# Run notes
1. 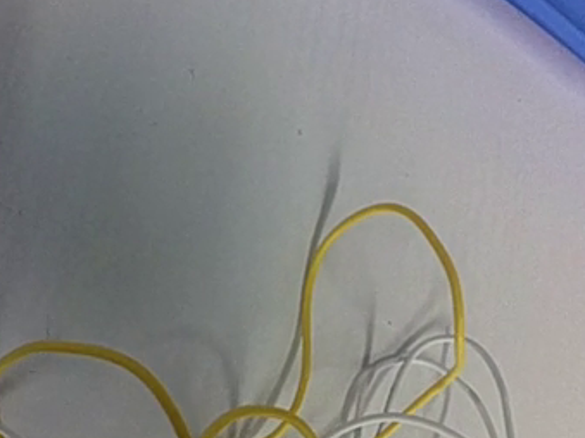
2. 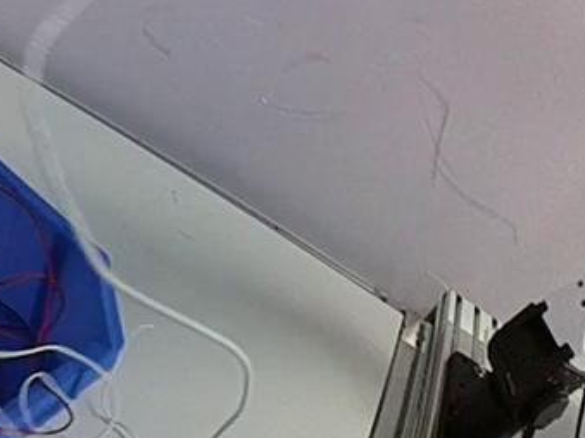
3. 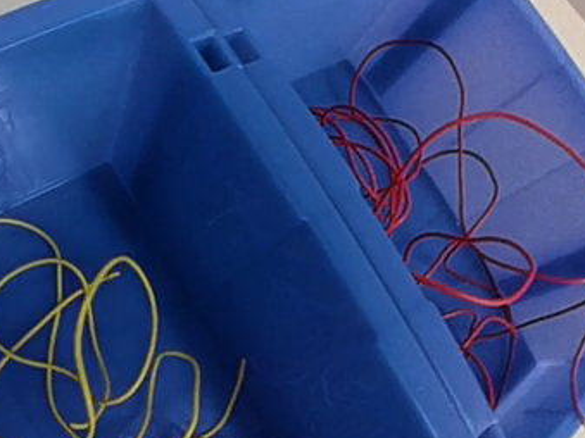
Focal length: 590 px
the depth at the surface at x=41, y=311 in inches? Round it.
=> 9 inches.
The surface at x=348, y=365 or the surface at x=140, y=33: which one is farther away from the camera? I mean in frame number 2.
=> The surface at x=140, y=33.
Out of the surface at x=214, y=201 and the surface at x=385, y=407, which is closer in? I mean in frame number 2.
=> The surface at x=385, y=407.
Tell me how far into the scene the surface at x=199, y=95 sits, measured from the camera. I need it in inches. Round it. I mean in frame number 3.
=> 6 inches.
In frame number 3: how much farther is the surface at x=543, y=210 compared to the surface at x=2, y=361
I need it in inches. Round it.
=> 3 inches.
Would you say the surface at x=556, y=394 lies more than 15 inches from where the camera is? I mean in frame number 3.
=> Nope.
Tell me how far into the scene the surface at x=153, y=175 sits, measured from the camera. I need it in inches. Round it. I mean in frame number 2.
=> 25 inches.
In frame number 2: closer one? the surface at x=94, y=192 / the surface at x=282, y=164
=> The surface at x=94, y=192.
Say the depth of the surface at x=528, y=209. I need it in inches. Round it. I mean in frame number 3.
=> 11 inches.
